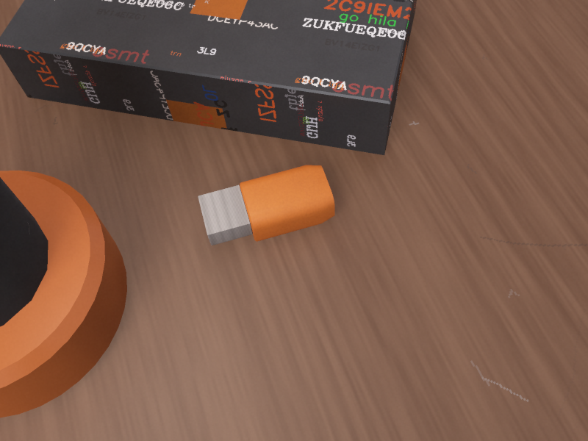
When pixel (x=1, y=23) and the plug near (x=268, y=205) are compared by distance to the camera, the closer is the plug near (x=268, y=205).
Pixel (x=397, y=21) has a depth from the camera of 26.3 cm.
Looking through the camera, pixel (x=363, y=398) is about 21.9 cm away.
Looking through the camera, pixel (x=361, y=11) is about 26.8 cm away.
When pixel (x=102, y=325) and pixel (x=114, y=87) are compared by distance to the camera, the closer is pixel (x=102, y=325).
The distance from the camera to pixel (x=395, y=83) is 24.7 cm.
